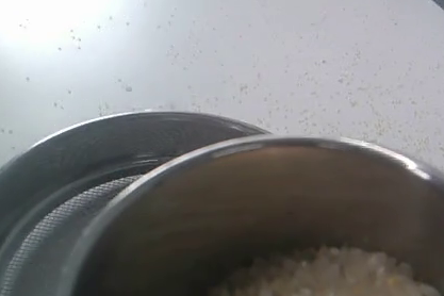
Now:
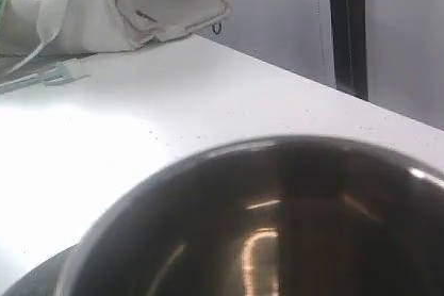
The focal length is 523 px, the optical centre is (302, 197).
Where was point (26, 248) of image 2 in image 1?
[21, 72]
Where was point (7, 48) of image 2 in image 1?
out of view
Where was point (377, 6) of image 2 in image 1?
out of view
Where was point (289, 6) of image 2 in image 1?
out of view
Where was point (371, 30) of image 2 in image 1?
out of view
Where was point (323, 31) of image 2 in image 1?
out of view
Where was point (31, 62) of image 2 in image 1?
out of view
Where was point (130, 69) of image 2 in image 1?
out of view
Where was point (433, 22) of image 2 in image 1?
out of view
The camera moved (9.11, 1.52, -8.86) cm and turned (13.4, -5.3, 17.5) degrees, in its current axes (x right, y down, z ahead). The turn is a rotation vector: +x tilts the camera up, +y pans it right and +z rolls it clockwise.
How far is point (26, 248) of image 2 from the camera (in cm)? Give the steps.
In image 1: (21, 72)
Lens distortion: small
With the camera's turn undone = (21, 72) rotated by (-13.4, 5.3, -17.5) degrees = (77, 275)
Disparity in x = 77 - 26 = 51 px
Pixels from centre = 77 - 302 = -225 px
Depth = (focal length * move right - pixels from centre * move ahead) / disparity = (523 * 9.11 - (-225) * (-8.86)) / 51 = (4764.53 - 1993.5) / 51 = 2771.03 / 51 = 54.3 cm
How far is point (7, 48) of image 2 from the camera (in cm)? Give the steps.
In image 1: out of view, so can't triangulate
Depth ≈ 94.9 cm
